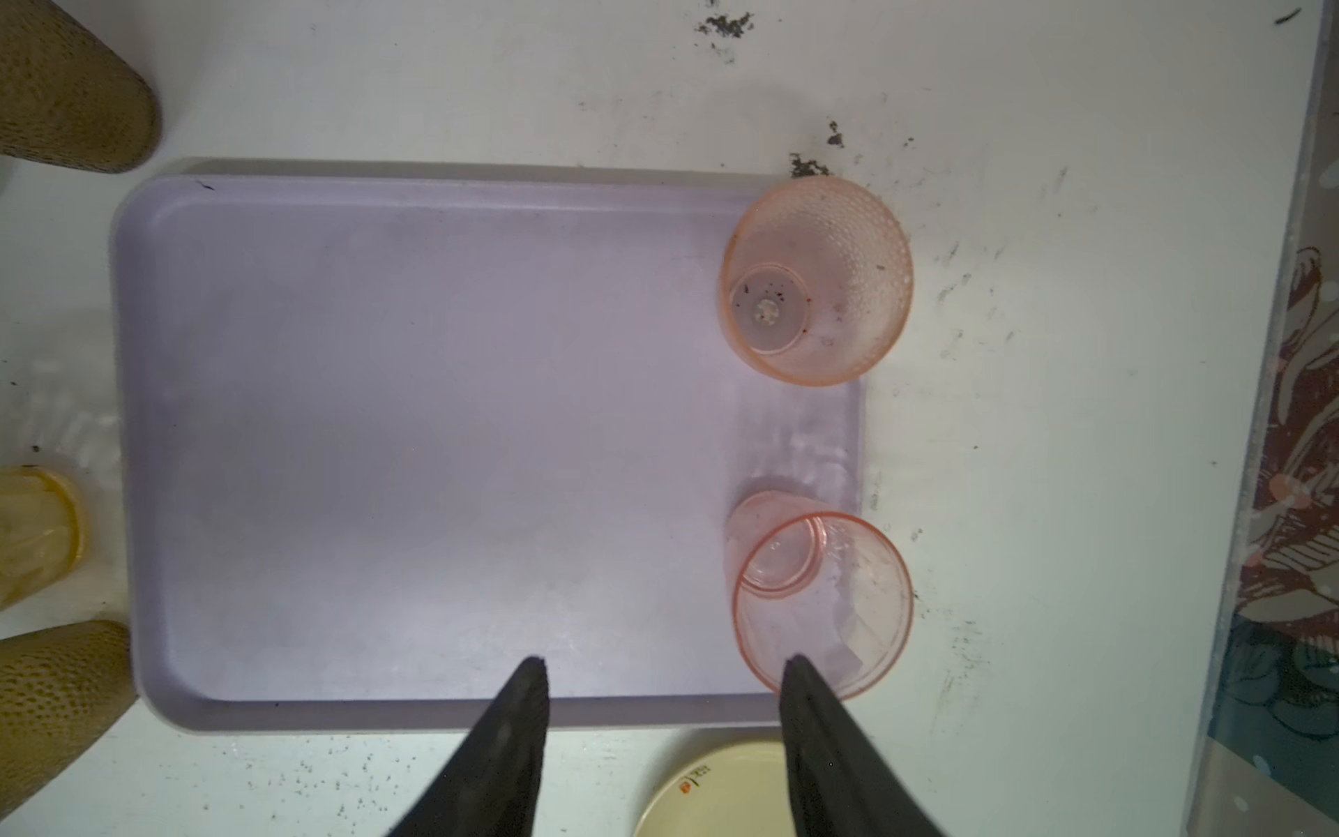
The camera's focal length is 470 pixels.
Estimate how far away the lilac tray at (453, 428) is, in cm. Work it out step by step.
True size ≈ 38.5 cm
Edges: (126, 454), (858, 444)
Apparent size = sqrt((858 - 126)^2 + (454 - 444)^2) = 732 px
Depth = focal length * true size / apparent size = 470 * 38.5 / 732 = 24.7 cm
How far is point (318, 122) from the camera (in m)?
0.24
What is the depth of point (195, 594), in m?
0.25
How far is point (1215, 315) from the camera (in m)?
0.27
